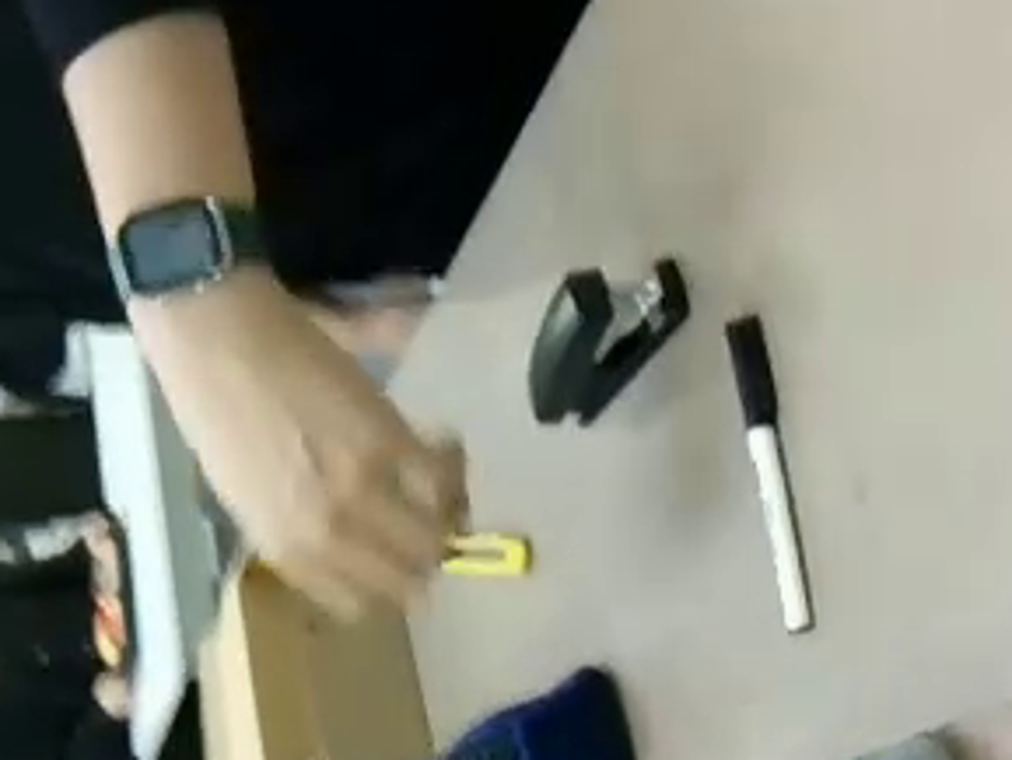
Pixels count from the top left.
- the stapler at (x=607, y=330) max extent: 0.097 meters
